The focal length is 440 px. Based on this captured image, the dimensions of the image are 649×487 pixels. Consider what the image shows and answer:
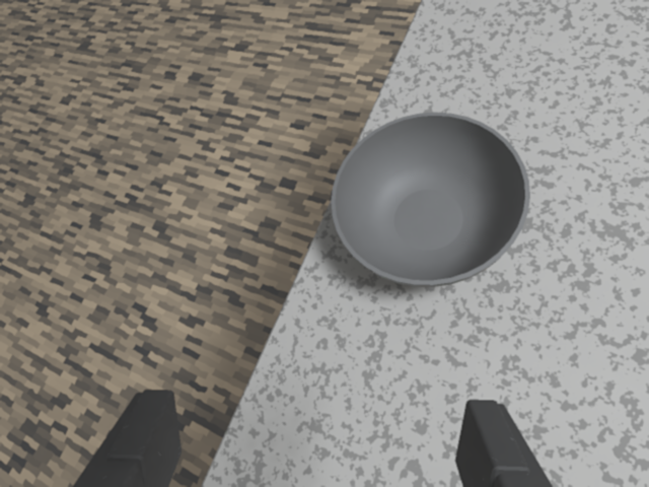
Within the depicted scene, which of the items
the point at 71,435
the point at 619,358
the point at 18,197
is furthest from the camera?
the point at 18,197

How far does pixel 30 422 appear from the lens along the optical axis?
1.33m

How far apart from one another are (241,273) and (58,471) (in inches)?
29.57

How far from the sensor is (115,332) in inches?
54.20

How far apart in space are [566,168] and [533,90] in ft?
0.26

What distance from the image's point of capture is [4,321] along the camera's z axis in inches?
59.19

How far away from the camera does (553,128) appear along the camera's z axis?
364 mm

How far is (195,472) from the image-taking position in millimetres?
1156

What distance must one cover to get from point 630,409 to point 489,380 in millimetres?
84

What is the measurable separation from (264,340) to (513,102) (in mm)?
1003

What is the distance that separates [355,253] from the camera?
12.31 inches

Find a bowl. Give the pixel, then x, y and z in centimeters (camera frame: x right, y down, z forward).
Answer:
[430, 199], at (8.7, -3.6, 36.4)

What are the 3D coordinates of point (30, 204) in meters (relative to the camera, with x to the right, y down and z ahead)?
(-1.113, -0.148, 1.682)

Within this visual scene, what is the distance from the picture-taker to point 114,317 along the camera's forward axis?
1.40 m

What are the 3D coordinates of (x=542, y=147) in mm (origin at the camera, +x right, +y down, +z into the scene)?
(177, -78, 360)

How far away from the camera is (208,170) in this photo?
152.4 cm

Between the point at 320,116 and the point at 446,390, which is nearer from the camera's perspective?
the point at 446,390
